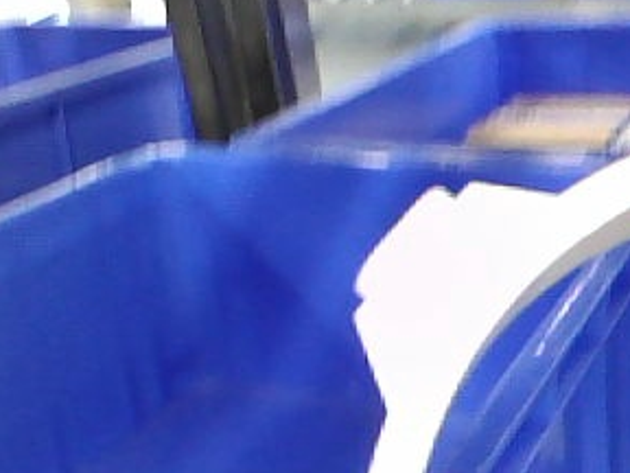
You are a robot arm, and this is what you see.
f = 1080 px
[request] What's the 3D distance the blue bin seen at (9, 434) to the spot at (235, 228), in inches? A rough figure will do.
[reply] Estimated: 7 inches.
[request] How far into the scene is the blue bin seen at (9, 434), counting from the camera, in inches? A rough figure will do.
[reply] Depth: 22 inches.
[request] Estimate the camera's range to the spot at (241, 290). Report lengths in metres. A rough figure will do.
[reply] 0.66 metres, roughly.
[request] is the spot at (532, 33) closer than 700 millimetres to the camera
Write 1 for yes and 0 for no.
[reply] 0
